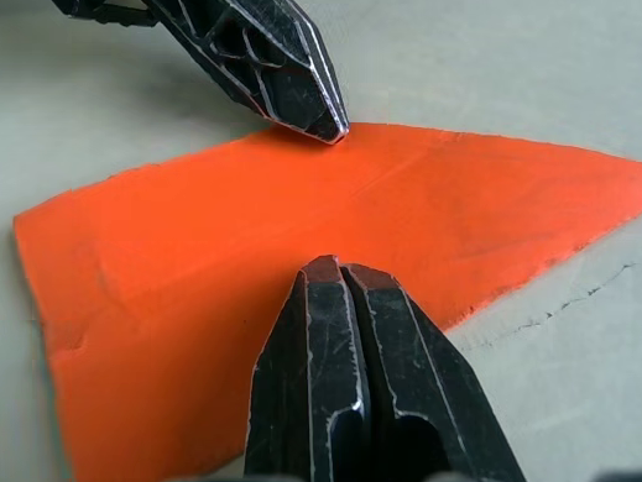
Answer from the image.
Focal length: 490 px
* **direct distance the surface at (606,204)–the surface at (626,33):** 8.0 centimetres.
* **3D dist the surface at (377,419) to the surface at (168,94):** 11.7 centimetres.
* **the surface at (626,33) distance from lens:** 15.4 centimetres.
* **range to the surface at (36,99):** 14.2 centimetres.
